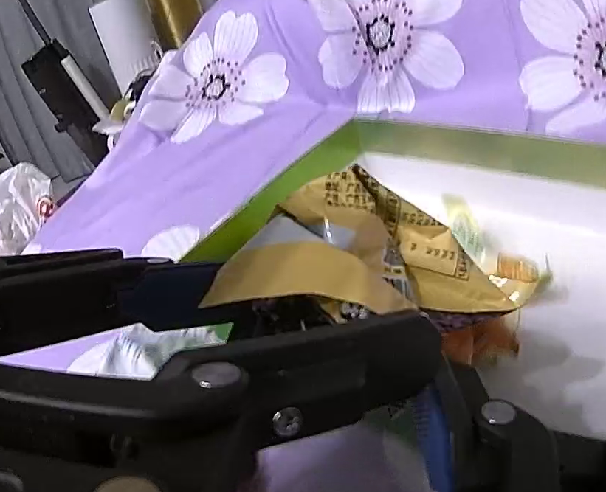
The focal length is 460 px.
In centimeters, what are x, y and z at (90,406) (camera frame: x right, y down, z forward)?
(-2.7, 2.1, 5.0)

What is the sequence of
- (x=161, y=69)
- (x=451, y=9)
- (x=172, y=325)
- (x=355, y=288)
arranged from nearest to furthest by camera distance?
(x=355, y=288), (x=172, y=325), (x=451, y=9), (x=161, y=69)

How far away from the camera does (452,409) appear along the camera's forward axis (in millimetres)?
78

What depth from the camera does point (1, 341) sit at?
0.312ft

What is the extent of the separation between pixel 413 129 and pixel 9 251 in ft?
2.670

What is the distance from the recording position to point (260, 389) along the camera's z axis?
6.6 centimetres

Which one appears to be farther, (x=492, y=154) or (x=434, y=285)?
(x=492, y=154)

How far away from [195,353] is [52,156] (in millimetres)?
2198

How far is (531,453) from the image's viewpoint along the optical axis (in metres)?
0.062

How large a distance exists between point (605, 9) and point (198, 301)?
52.2cm

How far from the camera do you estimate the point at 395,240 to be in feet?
0.386

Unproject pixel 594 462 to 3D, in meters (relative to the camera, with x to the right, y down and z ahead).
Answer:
(0.051, 0.040, 0.062)

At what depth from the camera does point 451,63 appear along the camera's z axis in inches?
20.06

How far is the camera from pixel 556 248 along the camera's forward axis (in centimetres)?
27.9

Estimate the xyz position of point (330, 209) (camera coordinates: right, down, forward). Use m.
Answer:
(0.007, -0.009, 0.110)

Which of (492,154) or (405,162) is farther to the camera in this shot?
(405,162)

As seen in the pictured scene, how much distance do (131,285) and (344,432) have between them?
0.520 feet

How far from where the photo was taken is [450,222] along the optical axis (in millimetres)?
268

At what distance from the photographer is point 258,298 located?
11.3 centimetres

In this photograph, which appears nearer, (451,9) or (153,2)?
(451,9)

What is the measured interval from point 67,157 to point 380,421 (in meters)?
2.000

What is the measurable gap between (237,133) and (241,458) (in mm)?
565

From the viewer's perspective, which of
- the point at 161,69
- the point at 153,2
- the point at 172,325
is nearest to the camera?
the point at 172,325
